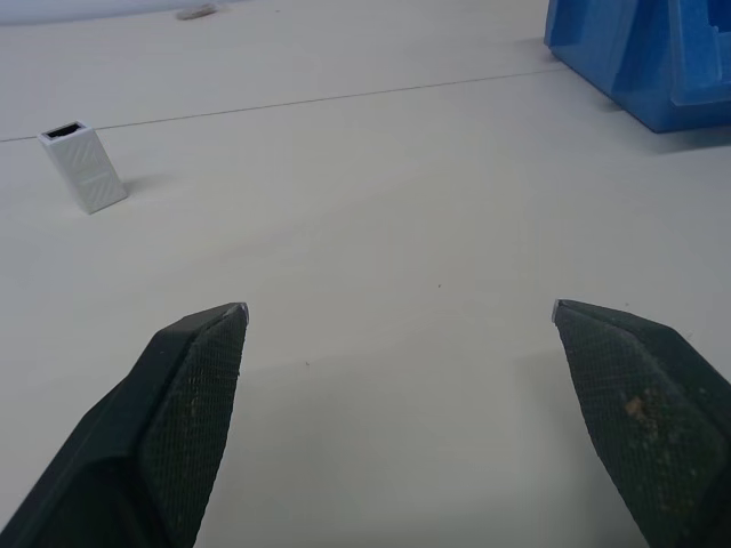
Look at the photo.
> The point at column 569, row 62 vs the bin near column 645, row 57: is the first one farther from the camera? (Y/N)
Y
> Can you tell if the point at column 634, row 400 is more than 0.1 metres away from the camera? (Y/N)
N
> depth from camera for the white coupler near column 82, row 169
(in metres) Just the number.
0.196
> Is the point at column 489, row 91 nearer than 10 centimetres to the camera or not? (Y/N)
N
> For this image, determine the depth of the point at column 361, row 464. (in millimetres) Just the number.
100
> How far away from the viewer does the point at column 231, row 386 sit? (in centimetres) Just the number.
8.9
